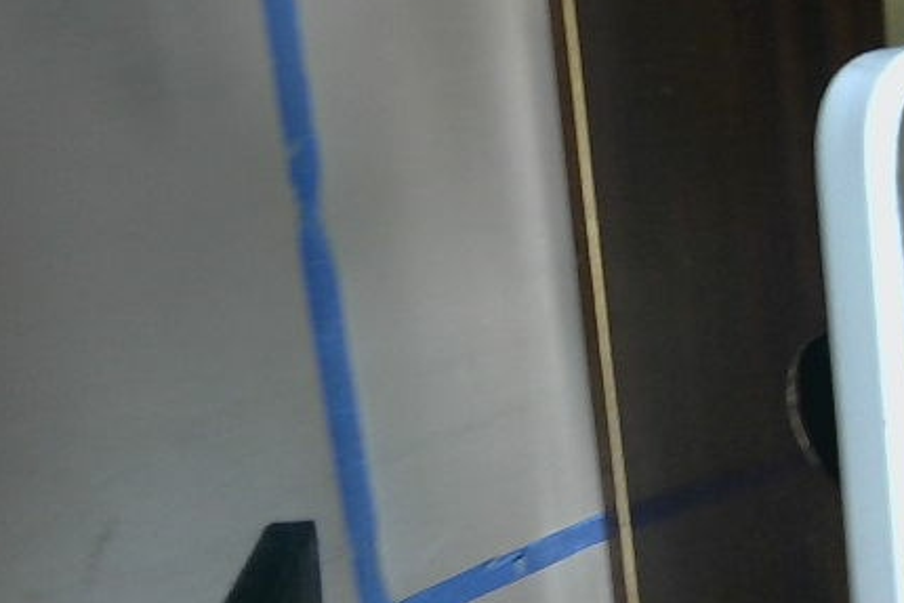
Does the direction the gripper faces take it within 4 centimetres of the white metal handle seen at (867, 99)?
no
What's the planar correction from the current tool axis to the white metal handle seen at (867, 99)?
right: 4.7 centimetres, up: 7.1 centimetres
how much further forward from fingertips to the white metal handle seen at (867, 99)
approximately 2.3 centimetres
